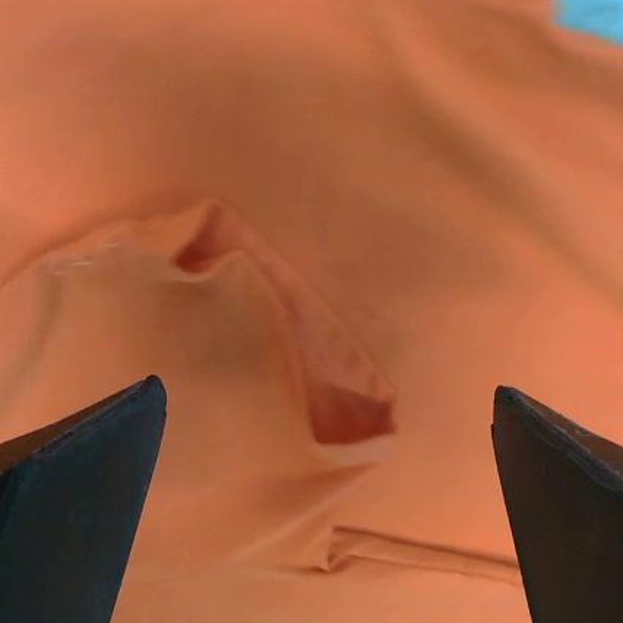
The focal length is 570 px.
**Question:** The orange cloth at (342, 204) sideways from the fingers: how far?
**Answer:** Right: 0.3 cm

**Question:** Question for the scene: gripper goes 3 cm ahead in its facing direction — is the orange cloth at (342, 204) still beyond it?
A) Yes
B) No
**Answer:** A)

